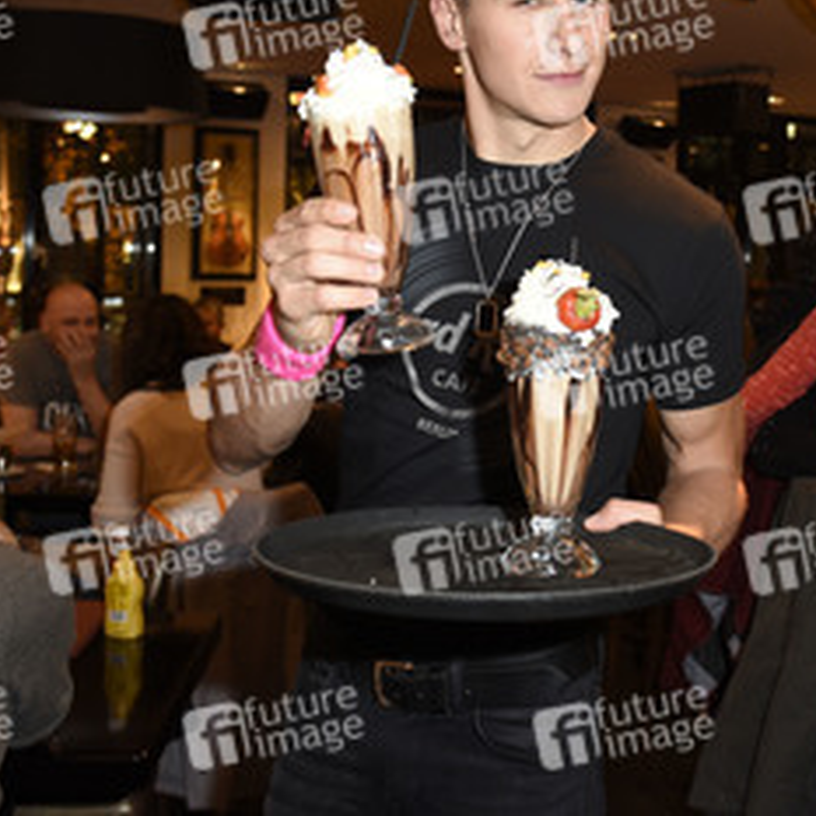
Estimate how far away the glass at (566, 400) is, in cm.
97.5
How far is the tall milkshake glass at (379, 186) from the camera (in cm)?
94.0
